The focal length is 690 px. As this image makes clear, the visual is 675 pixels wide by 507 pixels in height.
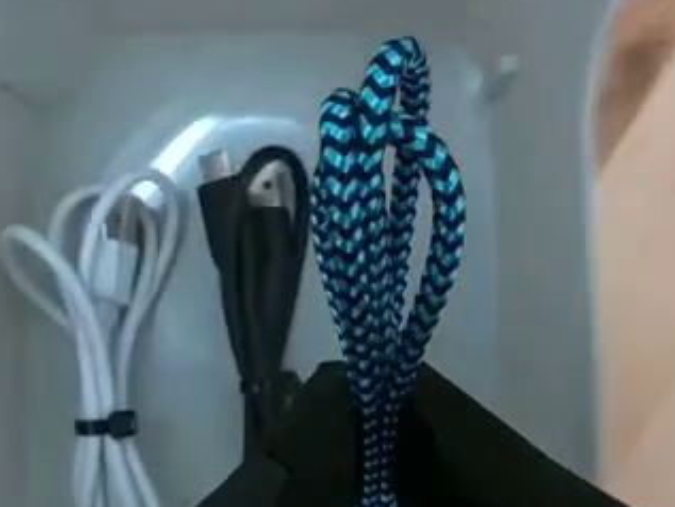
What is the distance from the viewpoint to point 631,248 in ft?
0.645

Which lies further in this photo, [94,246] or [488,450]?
[94,246]

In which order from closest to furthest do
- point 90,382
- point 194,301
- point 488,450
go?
point 488,450 < point 90,382 < point 194,301

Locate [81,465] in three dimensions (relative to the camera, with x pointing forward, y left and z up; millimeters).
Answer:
(160, 61, -51)

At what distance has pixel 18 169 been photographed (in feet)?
0.588

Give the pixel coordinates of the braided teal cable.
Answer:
[386,203]

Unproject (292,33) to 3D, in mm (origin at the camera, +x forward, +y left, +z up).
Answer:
(193, 13, 61)

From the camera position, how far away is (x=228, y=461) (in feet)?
0.591

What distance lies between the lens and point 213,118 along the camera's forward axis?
191 millimetres

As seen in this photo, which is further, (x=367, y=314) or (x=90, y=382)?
(x=90, y=382)

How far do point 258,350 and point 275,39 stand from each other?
0.087 m

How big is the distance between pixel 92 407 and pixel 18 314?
4.1cm

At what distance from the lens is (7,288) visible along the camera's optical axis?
177mm

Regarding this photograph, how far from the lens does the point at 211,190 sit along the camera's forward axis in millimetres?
177

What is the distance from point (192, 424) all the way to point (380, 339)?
107 mm

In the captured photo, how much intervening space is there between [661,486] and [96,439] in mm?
150

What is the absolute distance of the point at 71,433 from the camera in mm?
180

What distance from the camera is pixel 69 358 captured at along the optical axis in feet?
0.599
